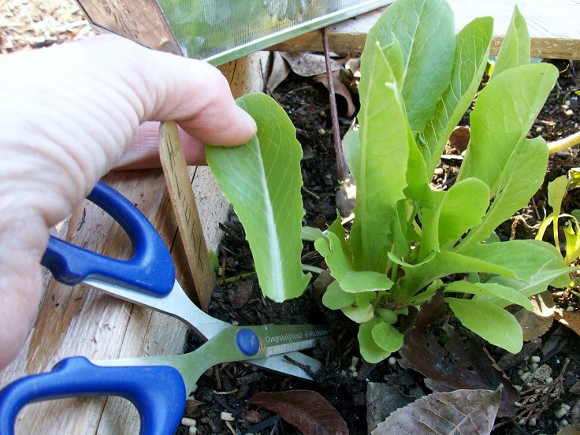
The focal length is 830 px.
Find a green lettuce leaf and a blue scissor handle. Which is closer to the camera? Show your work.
Green lettuce leaf: pixel (267, 195), depth ≈ 42.8 cm
Blue scissor handle: pixel (109, 269), depth ≈ 38.4 cm
Comparison: 38.4 < 42.8
Closer: blue scissor handle
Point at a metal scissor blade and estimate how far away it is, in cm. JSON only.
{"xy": [216, 325], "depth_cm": 42.8}
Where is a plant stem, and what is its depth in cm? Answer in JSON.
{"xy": [333, 114], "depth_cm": 54.3}
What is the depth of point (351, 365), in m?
0.466
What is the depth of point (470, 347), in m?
0.468
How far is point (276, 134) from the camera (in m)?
0.425
